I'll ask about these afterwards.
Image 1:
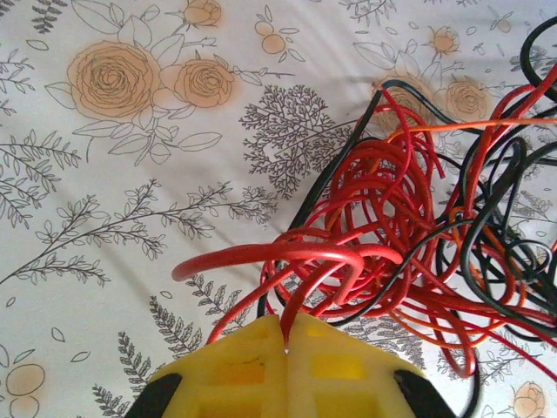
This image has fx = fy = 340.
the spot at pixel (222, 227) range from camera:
15 cm
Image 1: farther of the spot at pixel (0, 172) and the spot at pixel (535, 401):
The spot at pixel (535, 401)
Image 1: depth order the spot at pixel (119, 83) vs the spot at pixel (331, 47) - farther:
The spot at pixel (331, 47)
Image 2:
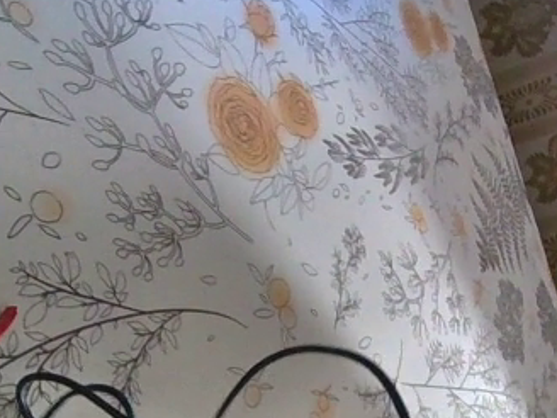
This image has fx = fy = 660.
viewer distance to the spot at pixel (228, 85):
26 cm
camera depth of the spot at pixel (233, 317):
23 cm
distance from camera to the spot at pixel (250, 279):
24 cm
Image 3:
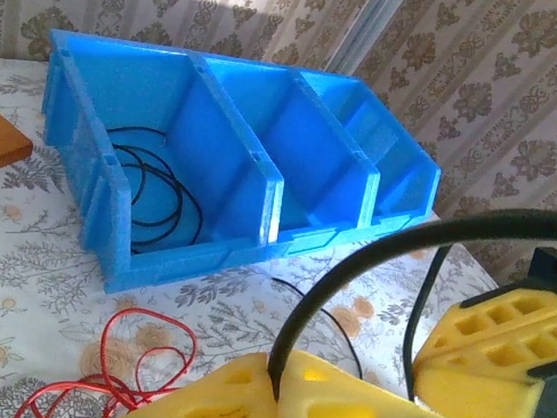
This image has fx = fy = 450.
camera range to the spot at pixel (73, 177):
42 cm
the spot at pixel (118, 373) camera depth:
34 cm
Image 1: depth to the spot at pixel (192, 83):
16 cm
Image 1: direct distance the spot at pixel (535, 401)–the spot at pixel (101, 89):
26 cm
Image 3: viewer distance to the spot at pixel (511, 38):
71 cm
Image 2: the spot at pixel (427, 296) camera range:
34 cm
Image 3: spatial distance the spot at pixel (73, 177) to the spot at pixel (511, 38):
68 cm
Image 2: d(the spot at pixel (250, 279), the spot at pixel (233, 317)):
2 cm
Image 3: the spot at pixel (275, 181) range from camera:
42 cm
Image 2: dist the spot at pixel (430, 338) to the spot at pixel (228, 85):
17 cm
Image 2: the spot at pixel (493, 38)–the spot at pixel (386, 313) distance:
39 cm
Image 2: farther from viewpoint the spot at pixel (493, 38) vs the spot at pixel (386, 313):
The spot at pixel (493, 38)
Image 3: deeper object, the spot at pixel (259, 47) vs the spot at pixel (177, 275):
The spot at pixel (259, 47)
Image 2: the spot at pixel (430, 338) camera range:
33 cm
